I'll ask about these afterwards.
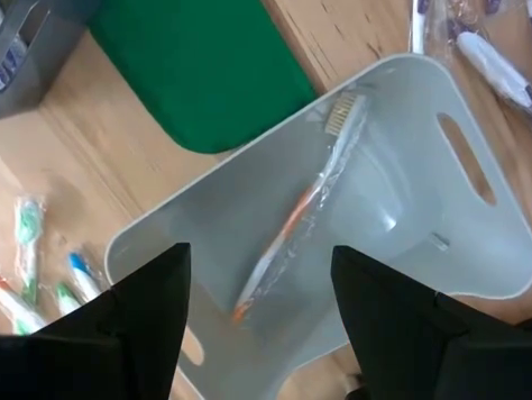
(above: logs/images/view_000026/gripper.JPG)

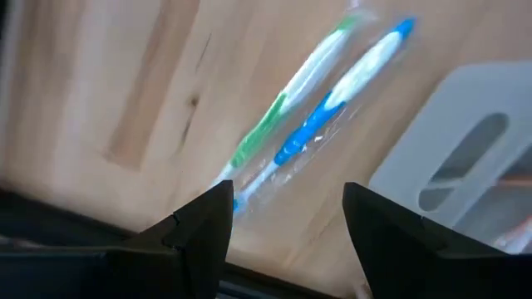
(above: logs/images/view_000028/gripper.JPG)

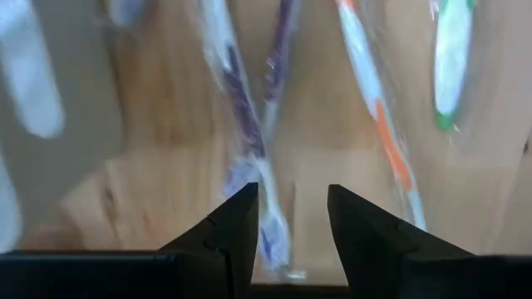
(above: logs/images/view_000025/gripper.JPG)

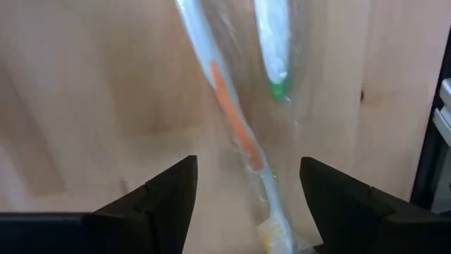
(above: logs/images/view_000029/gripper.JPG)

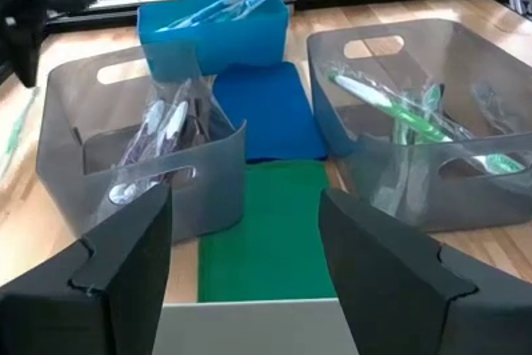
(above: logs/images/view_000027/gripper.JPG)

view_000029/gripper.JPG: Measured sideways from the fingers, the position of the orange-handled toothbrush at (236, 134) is 5 millimeters left.
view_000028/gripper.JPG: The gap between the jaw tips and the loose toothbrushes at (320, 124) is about 85 millimeters.
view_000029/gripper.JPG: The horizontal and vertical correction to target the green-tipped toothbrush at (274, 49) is 12 millimeters right and 54 millimeters up.
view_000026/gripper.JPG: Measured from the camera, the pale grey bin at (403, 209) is 254 millimeters away.
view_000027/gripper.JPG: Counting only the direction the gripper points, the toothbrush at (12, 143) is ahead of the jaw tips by 334 millimeters.
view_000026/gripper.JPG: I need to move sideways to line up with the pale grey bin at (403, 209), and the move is 106 millimeters right.
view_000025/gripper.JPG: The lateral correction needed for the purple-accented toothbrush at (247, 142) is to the left.
